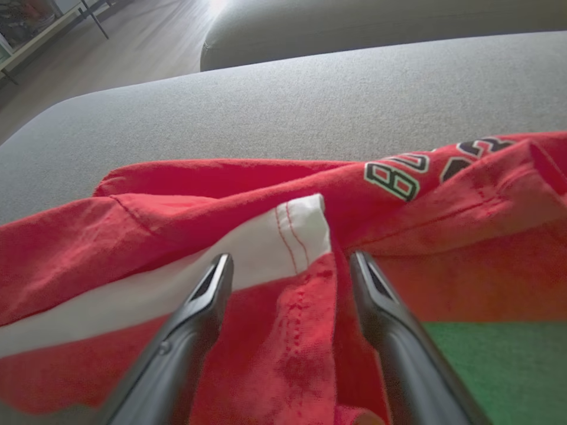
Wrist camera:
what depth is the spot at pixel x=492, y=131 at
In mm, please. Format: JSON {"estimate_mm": 172}
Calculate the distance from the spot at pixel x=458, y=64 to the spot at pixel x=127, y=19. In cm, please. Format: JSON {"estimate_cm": 243.8}
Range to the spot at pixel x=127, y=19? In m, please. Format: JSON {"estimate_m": 1.975}
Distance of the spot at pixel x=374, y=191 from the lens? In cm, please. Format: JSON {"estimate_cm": 12.1}
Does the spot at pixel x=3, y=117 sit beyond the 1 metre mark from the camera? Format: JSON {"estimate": true}
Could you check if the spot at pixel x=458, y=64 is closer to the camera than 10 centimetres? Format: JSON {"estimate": false}
